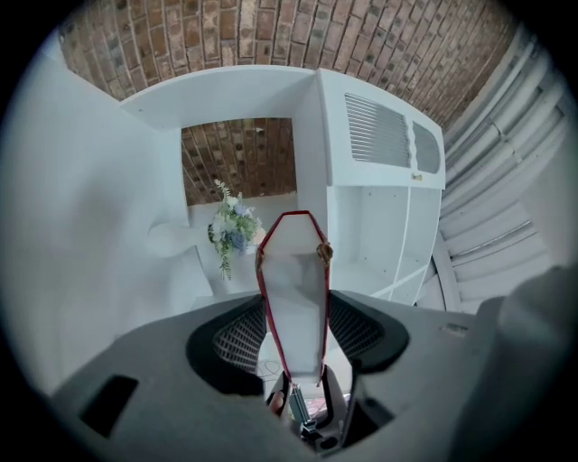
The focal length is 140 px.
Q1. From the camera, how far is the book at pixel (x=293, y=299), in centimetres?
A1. ~9.2 cm.

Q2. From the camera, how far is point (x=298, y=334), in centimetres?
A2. ~9.9 cm.

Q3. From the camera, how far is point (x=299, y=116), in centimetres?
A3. ~37.1 cm.

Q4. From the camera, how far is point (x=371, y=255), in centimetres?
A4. ~58.6 cm.

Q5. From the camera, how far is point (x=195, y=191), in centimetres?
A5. ~81.2 cm.

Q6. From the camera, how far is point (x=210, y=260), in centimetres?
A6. ~80.4 cm.

